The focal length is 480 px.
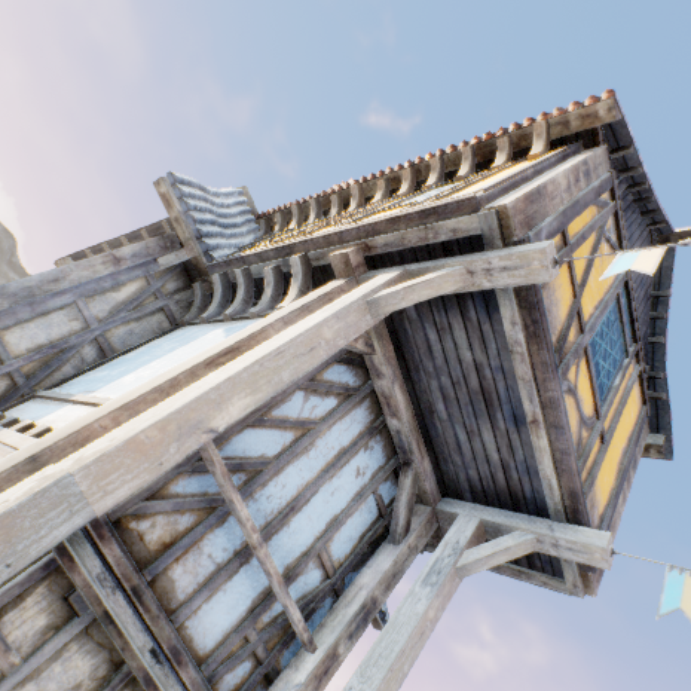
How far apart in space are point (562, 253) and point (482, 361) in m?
1.22

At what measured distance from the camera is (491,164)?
6.40m

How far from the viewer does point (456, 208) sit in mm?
3790

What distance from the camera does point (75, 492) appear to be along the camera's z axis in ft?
7.37

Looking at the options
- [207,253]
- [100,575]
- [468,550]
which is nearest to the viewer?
[100,575]

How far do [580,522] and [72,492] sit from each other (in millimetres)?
4205

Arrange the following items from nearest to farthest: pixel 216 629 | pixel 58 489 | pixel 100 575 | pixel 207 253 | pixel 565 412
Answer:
pixel 58 489 < pixel 100 575 < pixel 216 629 < pixel 565 412 < pixel 207 253

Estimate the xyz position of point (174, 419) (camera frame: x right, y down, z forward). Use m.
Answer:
(-0.89, 0.39, 2.58)

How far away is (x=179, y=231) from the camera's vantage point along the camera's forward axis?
21.1ft

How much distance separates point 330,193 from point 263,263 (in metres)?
3.34

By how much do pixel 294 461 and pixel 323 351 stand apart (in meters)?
1.50

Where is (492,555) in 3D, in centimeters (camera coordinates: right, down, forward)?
(142, 200, 449)

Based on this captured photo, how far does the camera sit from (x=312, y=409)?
458 centimetres

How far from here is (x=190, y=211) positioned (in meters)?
6.32

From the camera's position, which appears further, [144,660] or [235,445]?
[235,445]

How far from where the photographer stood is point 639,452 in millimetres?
6203

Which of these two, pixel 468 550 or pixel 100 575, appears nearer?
pixel 100 575

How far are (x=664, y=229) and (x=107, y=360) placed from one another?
8.54 metres

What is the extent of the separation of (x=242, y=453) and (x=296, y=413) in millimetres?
634

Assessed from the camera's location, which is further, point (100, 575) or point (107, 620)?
point (107, 620)

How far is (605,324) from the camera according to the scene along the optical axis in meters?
5.22

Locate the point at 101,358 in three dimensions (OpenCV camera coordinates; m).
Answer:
(-2.86, 0.15, 5.84)

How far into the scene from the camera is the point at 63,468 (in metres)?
2.30
